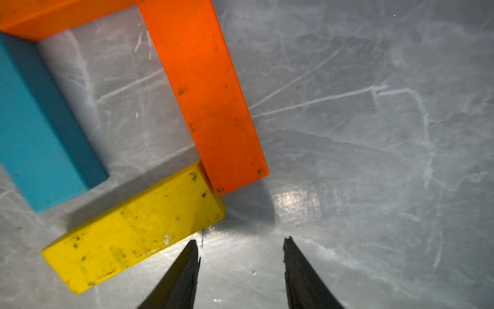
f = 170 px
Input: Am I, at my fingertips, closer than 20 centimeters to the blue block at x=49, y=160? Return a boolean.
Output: true
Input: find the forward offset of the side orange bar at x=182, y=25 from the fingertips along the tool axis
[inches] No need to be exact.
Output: 1 inch or so.
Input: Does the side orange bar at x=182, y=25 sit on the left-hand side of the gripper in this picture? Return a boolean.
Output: true
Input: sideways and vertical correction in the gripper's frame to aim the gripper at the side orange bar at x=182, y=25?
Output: The gripper should go 2.6 centimeters left and 10.0 centimeters up.
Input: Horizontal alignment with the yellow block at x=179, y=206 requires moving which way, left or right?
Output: Left, that's it.
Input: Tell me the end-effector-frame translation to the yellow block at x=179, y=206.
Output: The fingertips will meet the yellow block at x=179, y=206 after a gripper-frame move of 3.3 centimeters left, 2.4 centimeters up and 0.5 centimeters forward.
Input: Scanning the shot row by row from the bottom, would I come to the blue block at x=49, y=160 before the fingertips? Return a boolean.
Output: False.
